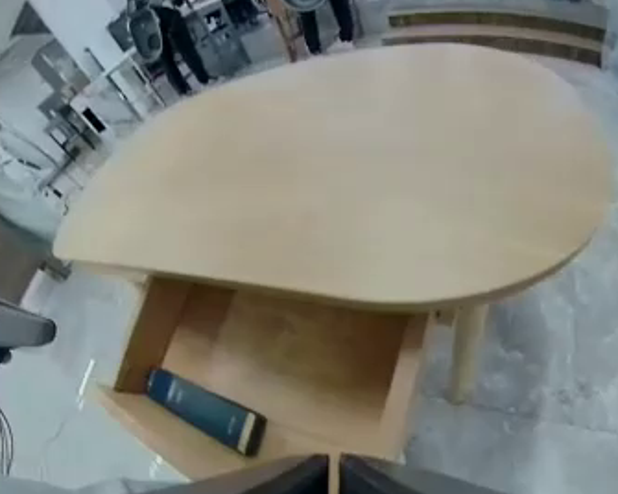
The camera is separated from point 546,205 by 16.6 centimetres.
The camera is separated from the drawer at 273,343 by 29.5 centimetres.
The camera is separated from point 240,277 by 21.7 centimetres.
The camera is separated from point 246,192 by 29.3 centimetres.
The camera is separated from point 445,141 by 24.2 centimetres.
